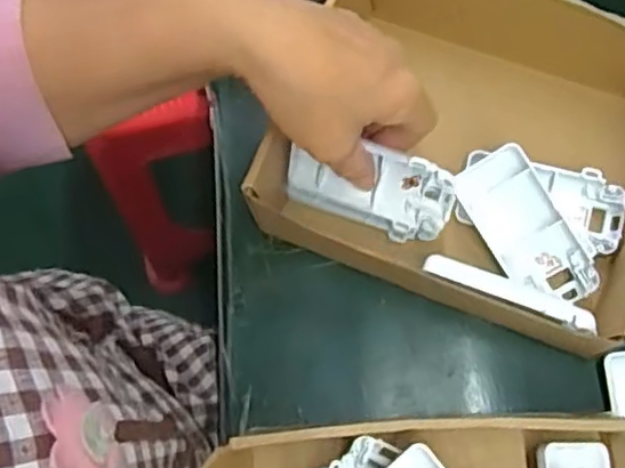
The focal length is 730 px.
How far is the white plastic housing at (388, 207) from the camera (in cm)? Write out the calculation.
Opposite edges: (289, 158), (453, 210)
True size ~ 9.9 cm
Size in the image = sqrt((453 - 289)**2 + (210 - 158)**2) = 172 px
Distance = focal length * true size / size in the image = 730 * 9.9 / 172 = 42.0 cm
